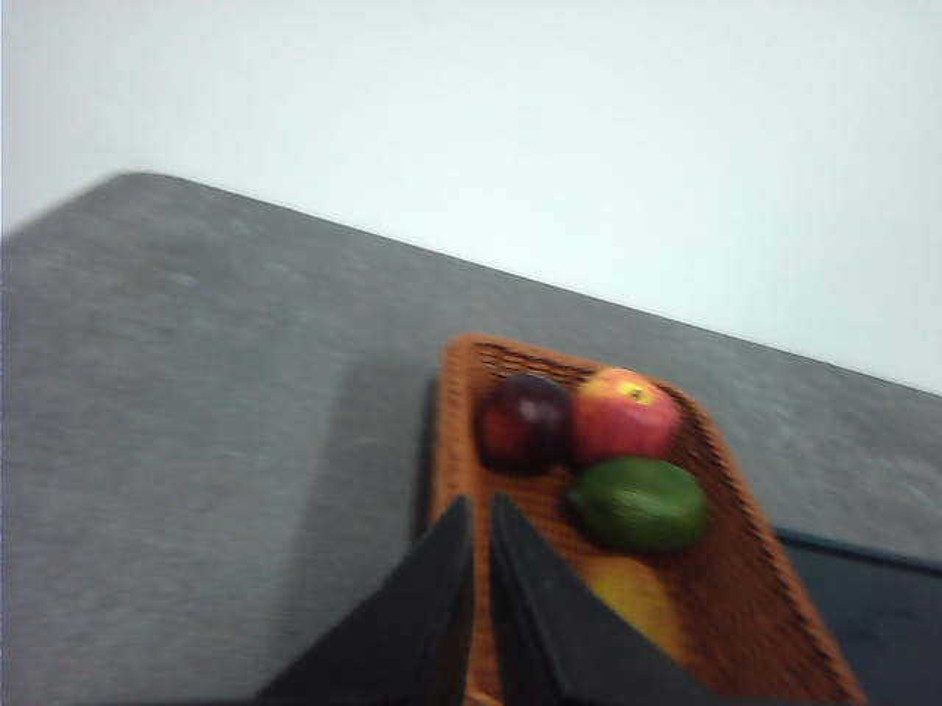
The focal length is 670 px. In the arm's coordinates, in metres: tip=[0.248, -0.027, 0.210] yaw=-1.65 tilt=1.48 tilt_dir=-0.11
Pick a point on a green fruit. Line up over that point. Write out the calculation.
Green fruit: at (642, 503)
Going straight down, the gripper lands: below the image
Gap right in the image ~ 0.132 m
Gap up in the image ~ 0.205 m
Image right, in the arm's axes = (cos(yaw), sin(yaw)) = (cos(-1.65), sin(-1.65)) = (-0.079, -0.997)
Image up, in the arm's axes = (-sin(yaw), cos(yaw)) = (0.997, -0.079)
Move = gap right * image right + gap up * image up = 0.132 * (-0.079, -0.997) + 0.205 * (0.997, -0.079) = (0.194, -0.148) m
New position = tip + move = (0.248, -0.027) + (0.194, -0.148) = (0.442, -0.175) m
Length of the move = sqrt(0.194**2 + (-0.148)**2) = 0.244 m
Lined up already (within 0.02 m)? 0.244 >= 0.02, so no
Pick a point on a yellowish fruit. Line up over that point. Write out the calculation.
Yellowish fruit: at (636, 594)
Going straight down, the gripper lands: below the image
Gap right in the image ~ 0.112 m
Gap up in the image ~ 0.133 m
Image right, in the arm's axes = (cos(yaw), sin(yaw)) = (cos(-1.65), sin(-1.65)) = (-0.079, -0.997)
Image up, in the arm's axes = (-sin(yaw), cos(yaw)) = (0.997, -0.079)
Move = gap right * image right + gap up * image up = 0.112 * (-0.079, -0.997) + 0.133 * (0.997, -0.079) = (0.124, -0.122) m
New position = tip + move = (0.248, -0.027) + (0.124, -0.122) = (0.372, -0.149) m
Length of the move = sqrt(0.124**2 + (-0.122)**2) = 0.174 m
Lined up already (within 0.02 m)? 0.174 >= 0.02, so no
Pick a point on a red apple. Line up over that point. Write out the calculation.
Red apple: at (627, 415)
Going straight down, the gripper lands: below the image
Gap right in the image ~ 0.126 m
Gap up in the image ~ 0.262 m
Image right, in the arm's axes = (cos(yaw), sin(yaw)) = (cos(-1.65), sin(-1.65)) = (-0.079, -0.997)
Image up, in the arm's axes = (-sin(yaw), cos(yaw)) = (0.997, -0.079)
Move = gap right * image right + gap up * image up = 0.126 * (-0.079, -0.997) + 0.262 * (0.997, -0.079) = (0.251, -0.146) m
New position = tip + move = (0.248, -0.027) + (0.251, -0.146) = (0.499, -0.173) m
Length of the move = sqrt(0.251**2 + (-0.146)**2) = 0.290 m
Lined up already (within 0.02 m)? 0.290 >= 0.02, so no
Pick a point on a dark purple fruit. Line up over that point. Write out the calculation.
Dark purple fruit: at (521, 424)
Going straight down, the gripper lands: below the image
Gap right in the image ~ 0.061 m
Gap up in the image ~ 0.249 m
Image right, in the arm's axes = (cos(yaw), sin(yaw)) = (cos(-1.65), sin(-1.65)) = (-0.079, -0.997)
Image up, in the arm's axes = (-sin(yaw), cos(yaw)) = (0.997, -0.079)
Move = gap right * image right + gap up * image up = 0.061 * (-0.079, -0.997) + 0.249 * (0.997, -0.079) = (0.243, -0.080) m
New position = tip + move = (0.248, -0.027) + (0.243, -0.080) = (0.491, -0.107) m
Length of the move = sqrt(0.243**2 + (-0.080)**2) = 0.256 m
Lined up already (within 0.02 m)? 0.256 >= 0.02, so no
